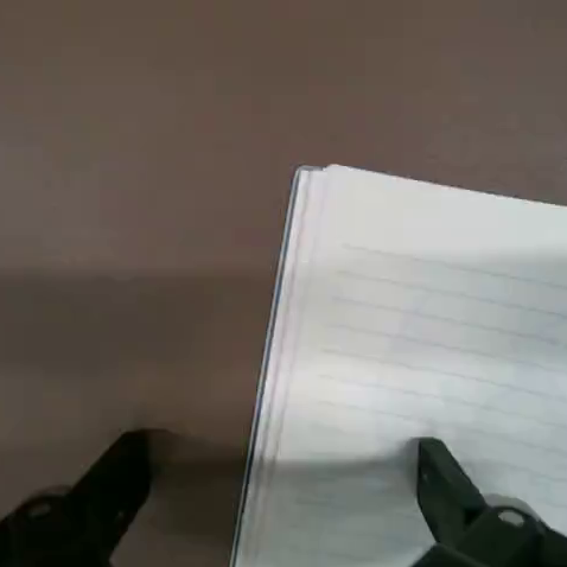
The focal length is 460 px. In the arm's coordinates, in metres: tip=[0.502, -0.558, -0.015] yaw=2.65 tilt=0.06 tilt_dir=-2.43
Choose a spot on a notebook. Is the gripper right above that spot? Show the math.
Notebook: pixel (510, 329)
Where the gripper would land: (286, 440)
Error right in the picture ≈ 0.067 m
Error up in the picture ≈ 0.040 m
Picture right, in the arm's axes = (cos(yaw), sin(yaw)) = (cos(2.65), sin(2.65)) = (-0.882, 0.472)
Picture up, in the arm's axes = (-sin(yaw), cos(yaw)) = (-0.472, -0.882)
Move = error right × picture right + error up × picture up = 0.067 × (-0.882, 0.472) + 0.040 × (-0.472, -0.882) = (-0.078, -0.004) m
New position = tip + move = (0.502, -0.558) + (-0.078, -0.004) = (0.424, -0.562) m
Length of the move = √((-0.078)² + (-0.004)²) = 0.078 m
Lined up (within 0.02 m)? 0.078 ≥ 0.02, so no
